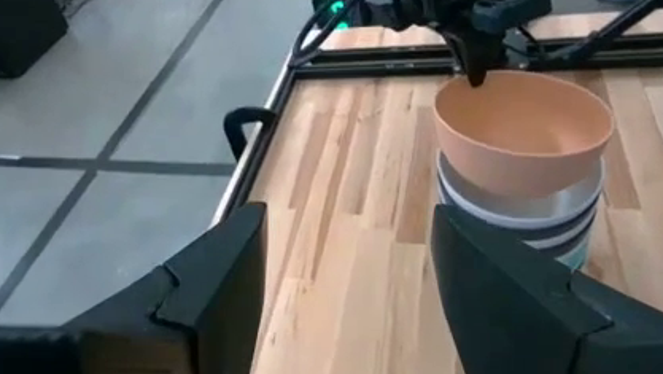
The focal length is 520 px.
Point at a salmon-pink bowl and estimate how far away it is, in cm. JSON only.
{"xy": [525, 128], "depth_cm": 47.6}
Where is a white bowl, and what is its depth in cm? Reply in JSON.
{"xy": [522, 214], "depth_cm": 44.3}
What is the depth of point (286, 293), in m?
0.664
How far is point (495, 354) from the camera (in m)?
0.080
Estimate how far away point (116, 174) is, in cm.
236.5
